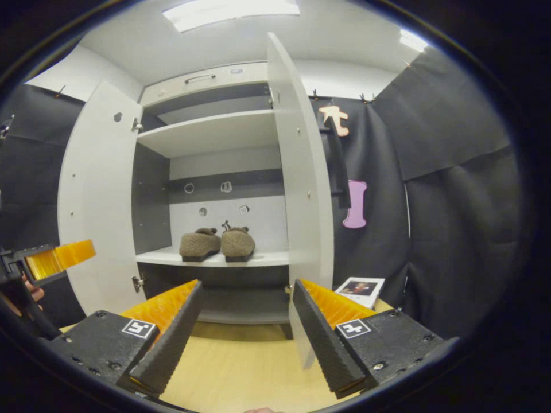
Tell me: point (123, 109) or point (361, 189), which is nearer the camera? point (123, 109)
Is point (211, 171) farther from the camera than point (248, 331), or is it the other way around? point (211, 171)
Need depth of point (220, 346) from the camera. 375 millimetres
If I drew a straight line from point (248, 331) to point (252, 129), how long would it be? 766 millimetres
If you stretched a string from point (123, 109) straight to point (361, 189), how long would it be? 1159 millimetres
